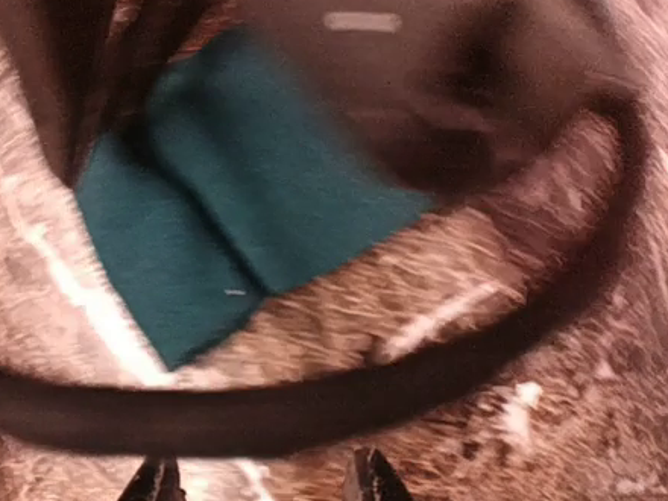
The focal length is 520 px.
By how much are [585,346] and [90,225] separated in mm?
140

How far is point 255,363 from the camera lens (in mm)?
136

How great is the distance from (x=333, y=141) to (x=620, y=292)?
9.4 centimetres

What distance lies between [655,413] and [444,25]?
145 millimetres

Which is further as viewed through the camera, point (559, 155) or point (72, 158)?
point (559, 155)

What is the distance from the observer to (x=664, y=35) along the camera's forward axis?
155mm

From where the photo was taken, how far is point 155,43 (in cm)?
10.6

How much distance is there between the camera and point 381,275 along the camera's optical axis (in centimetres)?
14.0

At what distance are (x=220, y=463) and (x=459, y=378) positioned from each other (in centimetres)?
6.9

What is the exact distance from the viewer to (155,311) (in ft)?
0.396

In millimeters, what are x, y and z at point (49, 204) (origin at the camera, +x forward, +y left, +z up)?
(144, 88, 16)

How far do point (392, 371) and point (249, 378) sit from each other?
1.51 inches

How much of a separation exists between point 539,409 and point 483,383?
0.062 ft

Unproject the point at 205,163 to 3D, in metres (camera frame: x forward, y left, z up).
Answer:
(0.137, 0.034, 0.024)

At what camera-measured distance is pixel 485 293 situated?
0.457ft

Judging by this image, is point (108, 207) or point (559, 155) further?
point (559, 155)

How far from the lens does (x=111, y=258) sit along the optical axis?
12.2cm

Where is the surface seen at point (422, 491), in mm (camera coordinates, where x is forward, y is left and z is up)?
(130, -26, -64)

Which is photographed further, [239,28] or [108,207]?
[239,28]

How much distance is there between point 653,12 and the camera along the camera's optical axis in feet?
0.515

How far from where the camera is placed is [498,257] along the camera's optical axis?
0.141 meters
